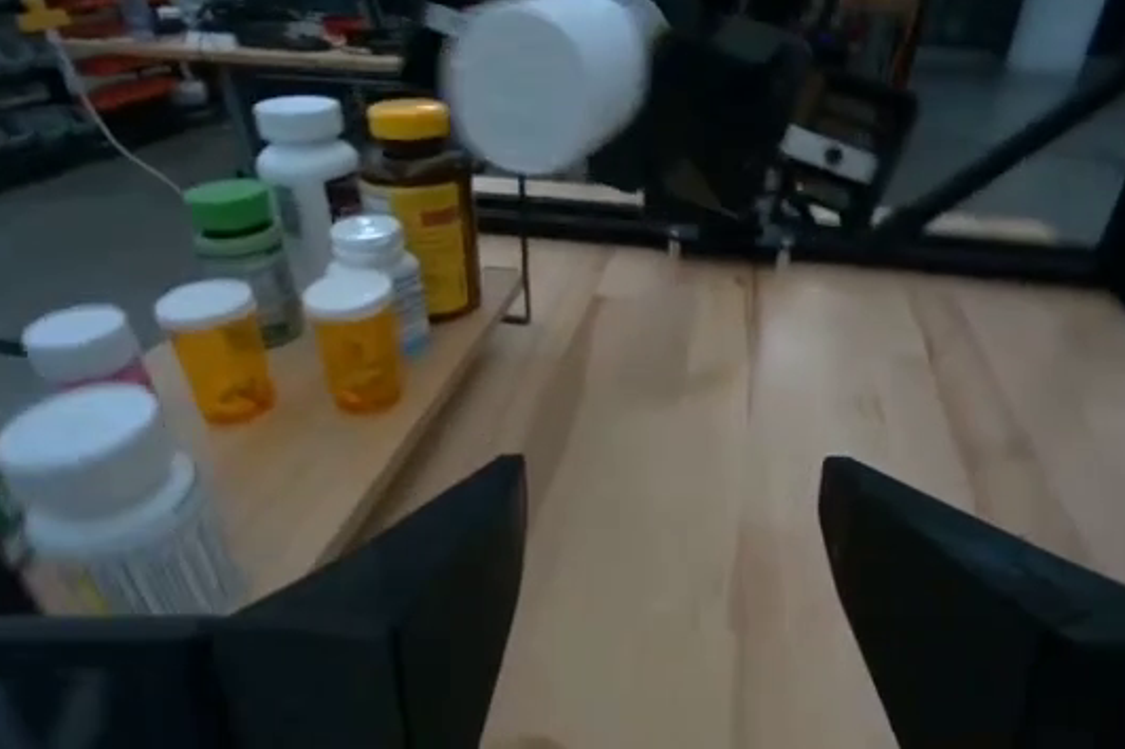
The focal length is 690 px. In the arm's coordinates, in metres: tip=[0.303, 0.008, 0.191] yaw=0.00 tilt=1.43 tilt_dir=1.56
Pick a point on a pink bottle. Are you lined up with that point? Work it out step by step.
Pink bottle: pixel (81, 345)
Spot straight below the gripper: below the picture
Gap right in the picture ≈ -0.239 m
Gap up in the picture ≈ 0.174 m
Picture right, in the arm's axes = (cos(yaw), sin(yaw)) = (cos(0.00), sin(0.00)) = (1.000, 0.000)
Picture up, in the arm's axes = (-sin(yaw), cos(yaw)) = (0.000, 1.000)
Move = gap right × picture right + gap up × picture up = -0.239 × (1.000, 0.000) + 0.174 × (0.000, 1.000) = (-0.239, 0.174) m
New position = tip + move = (0.303, 0.008) + (-0.239, 0.174) = (0.064, 0.182) m
Length of the move = √((-0.239)² + 0.174²) = 0.296 m
Lined up (within 0.02 m)? 0.296 ≥ 0.02, so no
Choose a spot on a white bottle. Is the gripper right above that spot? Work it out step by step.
White bottle: pixel (369, 233)
Spot straight below the gripper: below the picture
Gap right in the picture ≈ -0.151 m
Gap up in the picture ≈ 0.287 m
Picture right, in the arm's axes = (cos(yaw), sin(yaw)) = (cos(0.00), sin(0.00)) = (1.000, 0.000)
Picture up, in the arm's axes = (-sin(yaw), cos(yaw)) = (0.000, 1.000)
Move = gap right × picture right + gap up × picture up = -0.151 × (1.000, 0.000) + 0.287 × (0.000, 1.000) = (-0.151, 0.287) m
New position = tip + move = (0.303, 0.008) + (-0.151, 0.287) = (0.152, 0.295) m
Length of the move = √((-0.151)² + 0.287²) = 0.324 m
Lined up (within 0.02 m)? 0.324 ≥ 0.02, so no
